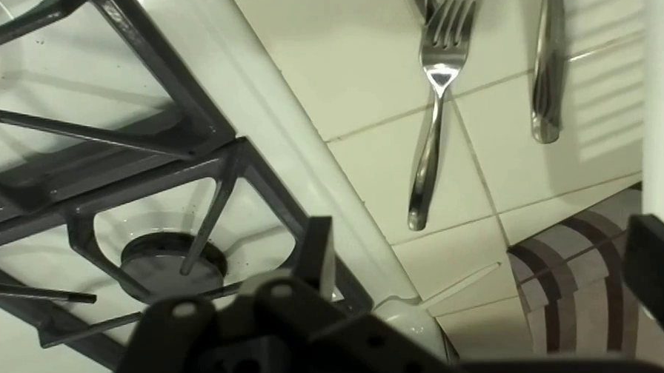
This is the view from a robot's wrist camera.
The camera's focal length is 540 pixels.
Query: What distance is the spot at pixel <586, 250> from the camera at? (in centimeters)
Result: The camera is 35 cm from the spot at pixel <586, 250>.
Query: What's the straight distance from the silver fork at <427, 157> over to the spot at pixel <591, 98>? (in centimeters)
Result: About 10 cm apart.
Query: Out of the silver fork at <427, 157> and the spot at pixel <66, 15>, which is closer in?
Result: The spot at pixel <66, 15>, by the look of it.
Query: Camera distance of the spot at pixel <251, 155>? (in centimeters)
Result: About 35 cm.
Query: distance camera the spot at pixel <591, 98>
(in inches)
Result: Depth: 12 in.
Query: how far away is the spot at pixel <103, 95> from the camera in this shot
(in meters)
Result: About 0.35 m from the camera.
